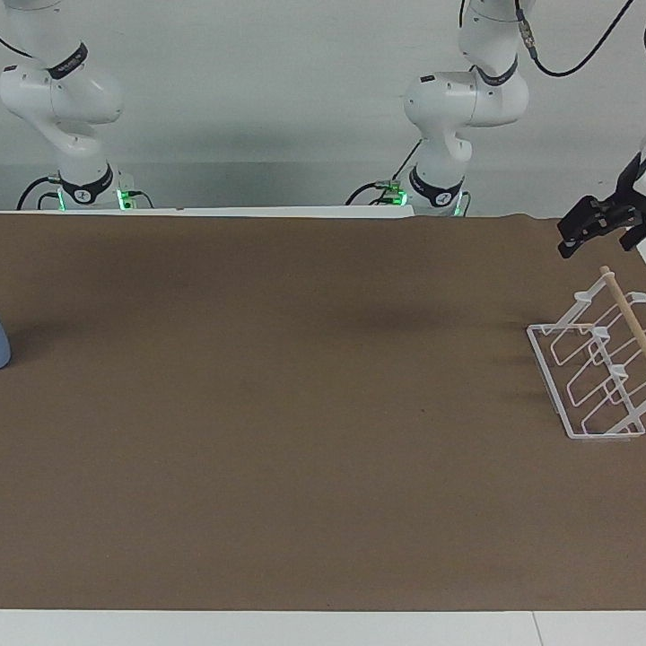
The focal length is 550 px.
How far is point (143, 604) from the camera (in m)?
0.781
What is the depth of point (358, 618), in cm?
77.7
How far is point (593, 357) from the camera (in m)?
1.044
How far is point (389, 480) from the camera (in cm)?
89.8
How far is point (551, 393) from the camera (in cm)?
98.8
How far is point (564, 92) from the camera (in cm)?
170.6
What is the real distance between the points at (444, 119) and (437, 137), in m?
0.050
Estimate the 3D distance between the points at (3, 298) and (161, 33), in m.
0.891
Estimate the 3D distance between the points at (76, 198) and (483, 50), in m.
0.906
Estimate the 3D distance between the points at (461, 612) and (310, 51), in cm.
142.8
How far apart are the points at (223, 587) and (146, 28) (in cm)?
140.1
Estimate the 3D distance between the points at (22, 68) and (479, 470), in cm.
112.2
